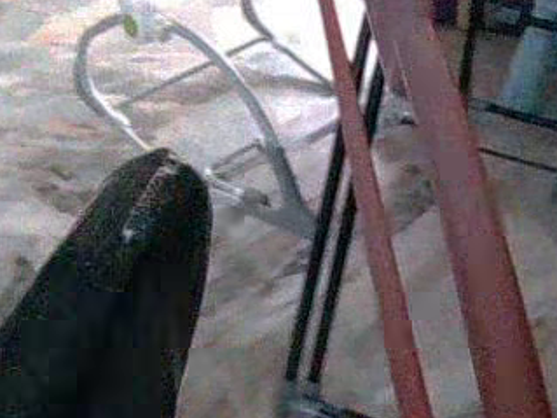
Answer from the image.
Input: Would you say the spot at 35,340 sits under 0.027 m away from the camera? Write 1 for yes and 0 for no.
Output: 0
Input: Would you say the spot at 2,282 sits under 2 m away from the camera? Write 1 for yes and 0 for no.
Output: 1
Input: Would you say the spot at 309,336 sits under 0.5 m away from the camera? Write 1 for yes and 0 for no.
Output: 0
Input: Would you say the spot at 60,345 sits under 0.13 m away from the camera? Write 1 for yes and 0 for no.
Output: 1
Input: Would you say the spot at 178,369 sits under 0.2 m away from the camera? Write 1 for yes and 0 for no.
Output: 1
